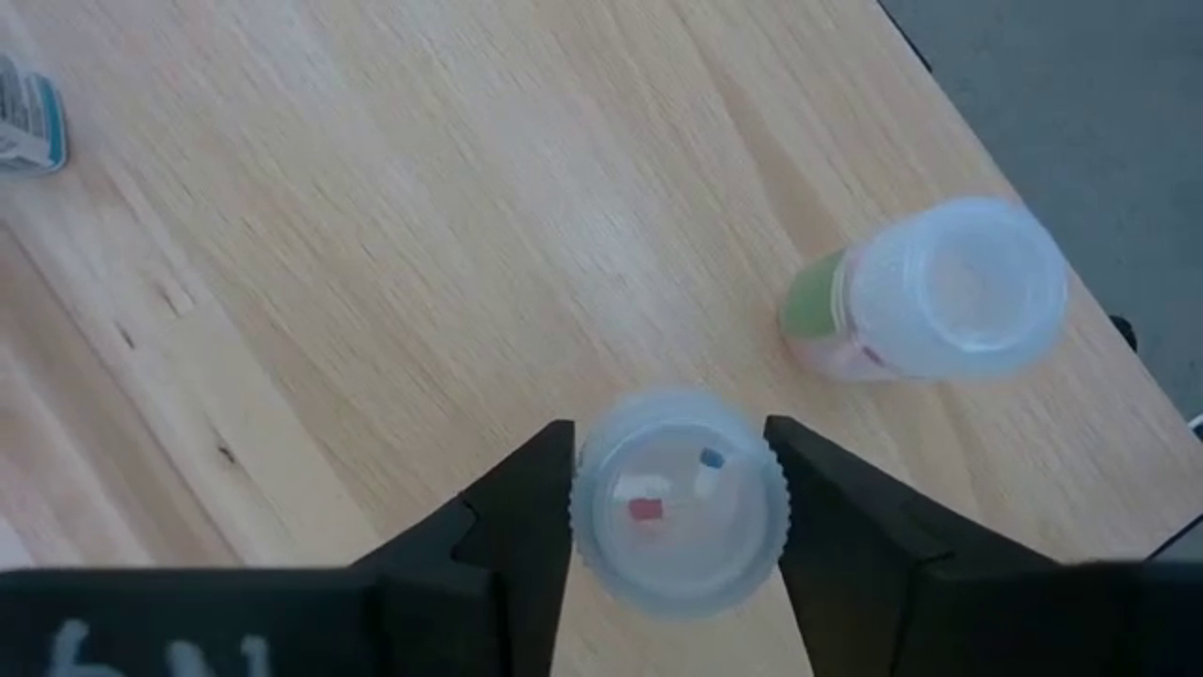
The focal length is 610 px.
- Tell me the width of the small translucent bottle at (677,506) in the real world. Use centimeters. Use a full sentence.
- A gripper closing on the small translucent bottle at (677,506) needs an opening of about 3.2 centimeters.
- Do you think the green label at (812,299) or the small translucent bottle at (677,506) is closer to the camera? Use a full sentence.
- Of the green label at (812,299) and the small translucent bottle at (677,506), the shallower in depth is the small translucent bottle.
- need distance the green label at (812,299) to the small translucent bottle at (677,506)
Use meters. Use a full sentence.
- Going straight from the green label at (812,299) to the small translucent bottle at (677,506) covers 0.071 meters.
